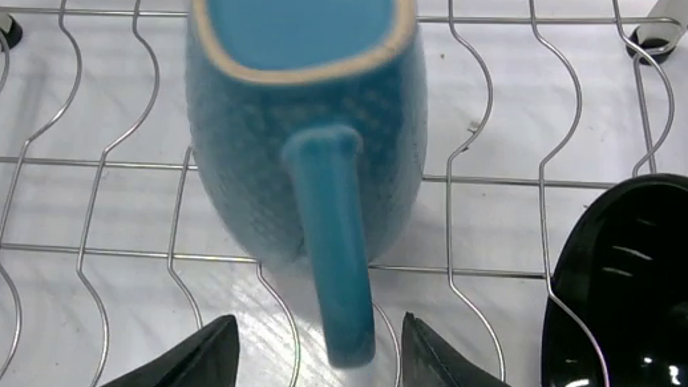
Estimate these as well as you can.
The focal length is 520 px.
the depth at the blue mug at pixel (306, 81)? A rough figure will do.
4in
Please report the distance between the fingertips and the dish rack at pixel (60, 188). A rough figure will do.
8in
